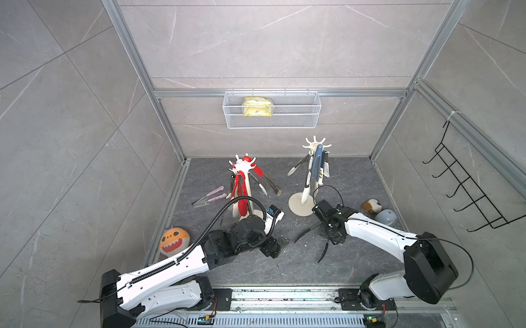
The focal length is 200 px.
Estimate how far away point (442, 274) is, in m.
0.44
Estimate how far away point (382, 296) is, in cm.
61.1
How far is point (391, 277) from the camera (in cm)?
56.2
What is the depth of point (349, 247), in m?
0.88
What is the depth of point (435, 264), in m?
0.46
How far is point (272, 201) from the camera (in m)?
1.03
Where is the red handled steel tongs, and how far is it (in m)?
(260, 173), 0.750 m
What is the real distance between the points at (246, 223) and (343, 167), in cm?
86.0
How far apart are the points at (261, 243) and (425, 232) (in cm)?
39.7
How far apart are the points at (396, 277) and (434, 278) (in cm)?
12.4
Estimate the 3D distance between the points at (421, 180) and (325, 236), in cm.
53.3
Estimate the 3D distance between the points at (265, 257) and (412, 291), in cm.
52.7
